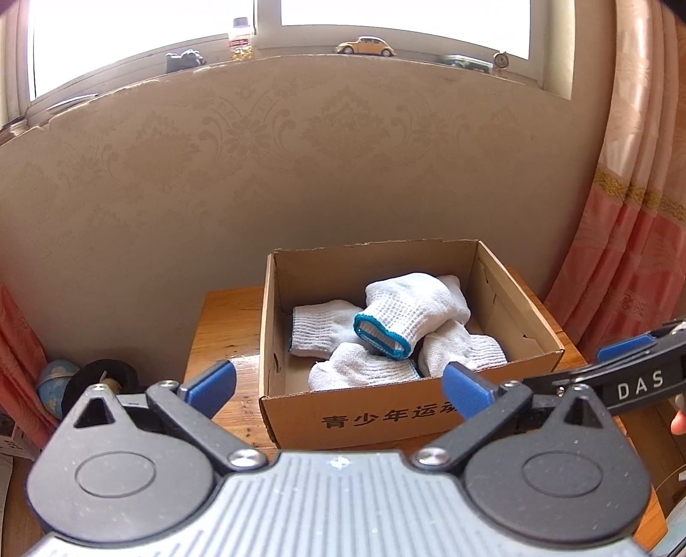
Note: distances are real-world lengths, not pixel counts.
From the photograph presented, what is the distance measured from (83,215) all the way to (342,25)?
26.43 inches

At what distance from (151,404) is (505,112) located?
74.7 centimetres

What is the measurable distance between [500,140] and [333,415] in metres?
0.65

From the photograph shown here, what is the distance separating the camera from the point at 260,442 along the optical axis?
30.9 centimetres

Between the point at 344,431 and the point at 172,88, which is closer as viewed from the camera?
the point at 344,431

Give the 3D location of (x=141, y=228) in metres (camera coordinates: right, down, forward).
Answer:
(-0.414, -0.125, 0.572)

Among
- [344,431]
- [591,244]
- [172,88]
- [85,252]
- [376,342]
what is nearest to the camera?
[344,431]

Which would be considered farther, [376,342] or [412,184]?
[412,184]

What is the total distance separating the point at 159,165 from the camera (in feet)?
1.66

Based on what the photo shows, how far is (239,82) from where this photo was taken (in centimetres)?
45.1

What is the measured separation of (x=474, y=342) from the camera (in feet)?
1.21

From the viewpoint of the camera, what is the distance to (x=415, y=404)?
0.875 feet

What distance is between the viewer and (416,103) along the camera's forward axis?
0.52 meters

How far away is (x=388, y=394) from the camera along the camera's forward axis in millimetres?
252

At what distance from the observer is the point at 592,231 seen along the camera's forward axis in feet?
2.19

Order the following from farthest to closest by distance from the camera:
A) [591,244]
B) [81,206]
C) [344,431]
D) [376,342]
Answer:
[591,244] > [81,206] > [376,342] > [344,431]

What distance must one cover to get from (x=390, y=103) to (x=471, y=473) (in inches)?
23.73

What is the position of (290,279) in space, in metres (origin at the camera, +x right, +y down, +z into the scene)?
(-0.066, -0.011, 0.428)

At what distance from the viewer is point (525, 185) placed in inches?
25.87

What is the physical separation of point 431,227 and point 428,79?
33.0cm

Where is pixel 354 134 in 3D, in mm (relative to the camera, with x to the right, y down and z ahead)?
(30, -284, 545)

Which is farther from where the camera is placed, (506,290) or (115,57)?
(115,57)

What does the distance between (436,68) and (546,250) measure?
2.016ft
